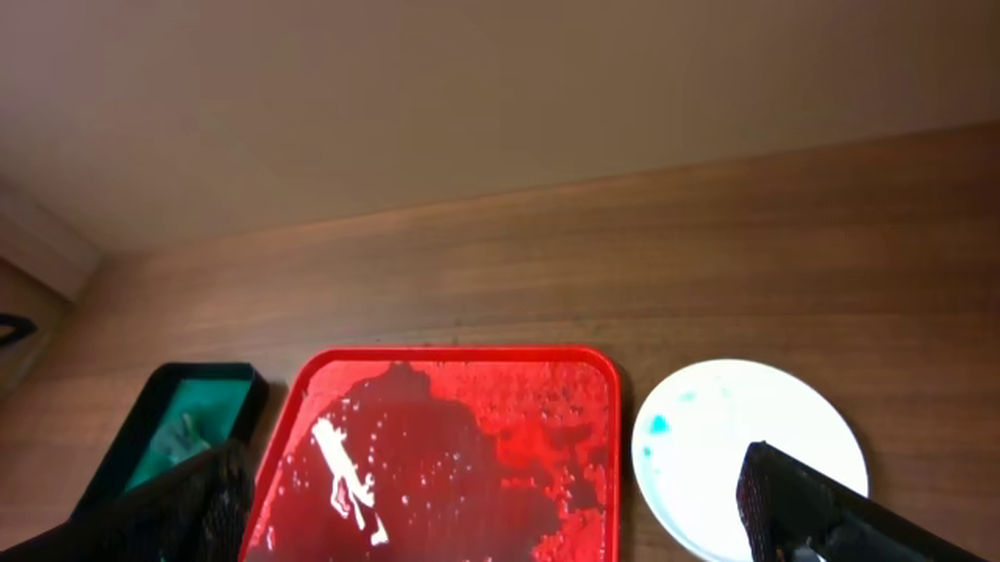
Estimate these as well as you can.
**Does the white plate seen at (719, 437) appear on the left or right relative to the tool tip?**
right

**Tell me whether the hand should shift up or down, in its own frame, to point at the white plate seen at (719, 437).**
down

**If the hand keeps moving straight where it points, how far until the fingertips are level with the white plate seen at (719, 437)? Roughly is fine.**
around 30 centimetres

